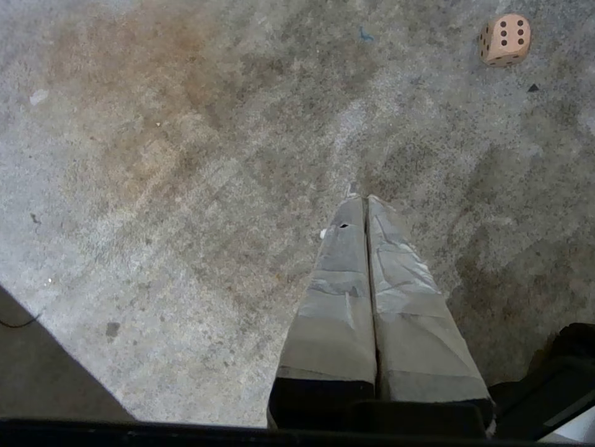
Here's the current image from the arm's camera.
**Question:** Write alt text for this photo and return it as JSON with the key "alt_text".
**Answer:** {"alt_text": "Two tape-wrapped gripper fingers point across a stained grey surface, with a pale die near the top right corner."}

**Question:** Camera-to-tan die at pixel (504, 40) range (millimeters)?
**Answer:** approximately 494 mm

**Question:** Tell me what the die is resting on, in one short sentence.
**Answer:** The die is on a stained, concrete-like grey surface.

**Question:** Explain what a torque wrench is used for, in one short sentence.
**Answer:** A torque wrench is used to tighten bolts or nuts to a specific torque.

**Question:** What is the depth value of the spot at pixel (291, 101) (millimeters)?
**Answer:** approximately 571 mm

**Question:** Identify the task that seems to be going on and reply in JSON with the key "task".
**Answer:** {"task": "possibly reaching for a die to pick it up"}

**Question:** What's the as-the-crow-flies distance from the spot at pixel (263, 170) to the tan die at pixel (504, 40) (millimeters)?
**Answer:** approximately 359 mm

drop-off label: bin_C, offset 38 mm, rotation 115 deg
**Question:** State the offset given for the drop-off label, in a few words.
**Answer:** 38 mm

**Question:** Tell me if the spot at pixel (325, 42) is nearer to the camera than 810 mm. Reply YES or NO.
**Answer:** YES

